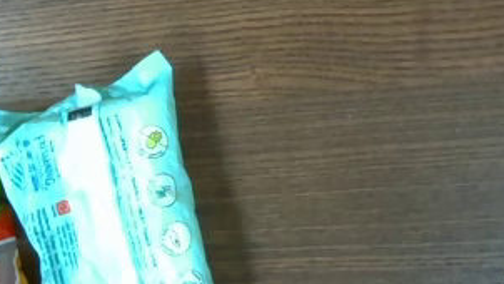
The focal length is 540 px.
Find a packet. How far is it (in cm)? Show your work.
Position in the image: (87, 159)
Edges: (35, 249), (193, 208)
Size in pixels = sqrt((193 - 35)^2 + (249 - 208)^2) = 163 px
Physical size ≈ 6.5 cm
Depth = focal length * physical size / size in pixels = 540 * 6.5 / 163 = 21.5 cm
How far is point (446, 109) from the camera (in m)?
0.23
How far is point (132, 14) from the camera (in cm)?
23.6
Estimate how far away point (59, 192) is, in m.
0.21
